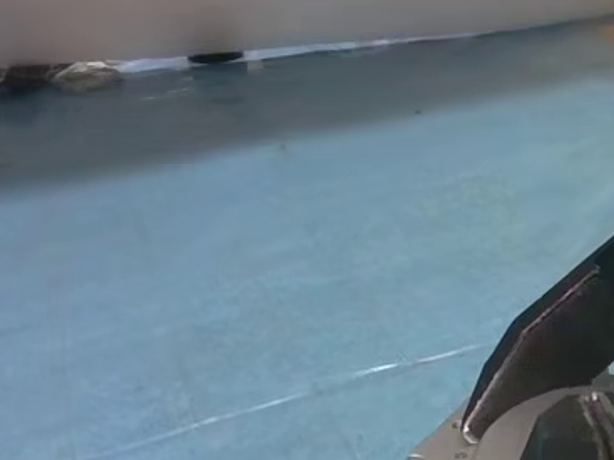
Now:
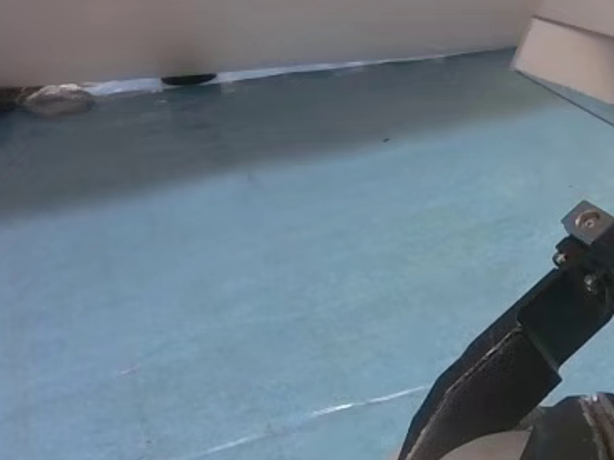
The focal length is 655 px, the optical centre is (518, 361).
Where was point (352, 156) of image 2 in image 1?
[384, 128]
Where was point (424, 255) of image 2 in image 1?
[464, 221]
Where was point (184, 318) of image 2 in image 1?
[222, 281]
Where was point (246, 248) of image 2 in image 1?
[282, 214]
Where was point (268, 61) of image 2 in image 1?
[295, 38]
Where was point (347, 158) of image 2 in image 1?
[379, 130]
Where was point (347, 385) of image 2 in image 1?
[393, 345]
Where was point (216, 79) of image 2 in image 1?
[243, 57]
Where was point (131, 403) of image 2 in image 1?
[171, 362]
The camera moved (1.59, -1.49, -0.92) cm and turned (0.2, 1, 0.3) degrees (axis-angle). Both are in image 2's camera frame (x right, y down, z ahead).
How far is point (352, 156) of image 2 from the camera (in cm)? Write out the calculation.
Match in image 1: (384, 128)
Lens distortion: small
With the camera's turn undone = (384, 128) rotated by (-0.2, -1, -0.3) degrees = (371, 130)
Disparity in y = 130 − 156 = -26 px
Pixels from centre = 130 − 361 = -231 px
Depth = (focal length × move down − pixels from centre × move ahead) ÷ disparity = (655 × (-1.49) − (-231) × (-0.92)) ÷ (-26) = (-975.95 − 212.52) ÷ (-26) = -1188.47 ÷ (-26) = 45.7 cm
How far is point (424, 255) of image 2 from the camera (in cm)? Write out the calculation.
Match in image 1: (464, 221)
Lens distortion: small
With the camera's turn undone = (464, 221) rotated by (-0.2, -1, -0.3) degrees = (452, 223)
Disparity in y = 223 − 255 = -32 px
Pixels from centre = 223 − 361 = -138 px
Depth = (focal length × move down − pixels from centre × move ahead) ÷ disparity = (655 × (-1.49) − (-138) × (-0.92)) ÷ (-32) = (-975.95 − 126.96) ÷ (-32) = -1102.91 ÷ (-32) = 34.5 cm
